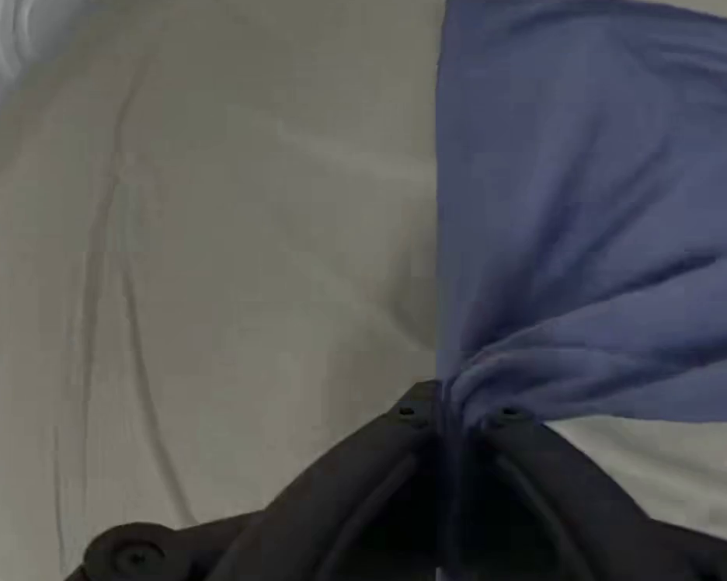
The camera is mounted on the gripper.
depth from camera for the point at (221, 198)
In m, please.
About 0.301 meters.

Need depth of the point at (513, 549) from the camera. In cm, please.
The depth is 7.4 centimeters.

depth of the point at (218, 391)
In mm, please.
The depth is 232 millimeters.

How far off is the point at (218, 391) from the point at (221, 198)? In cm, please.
Roughly 13.7 centimeters in a straight line.

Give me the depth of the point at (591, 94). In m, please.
Roughly 0.228 meters from the viewpoint.

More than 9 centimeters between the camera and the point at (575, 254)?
Yes

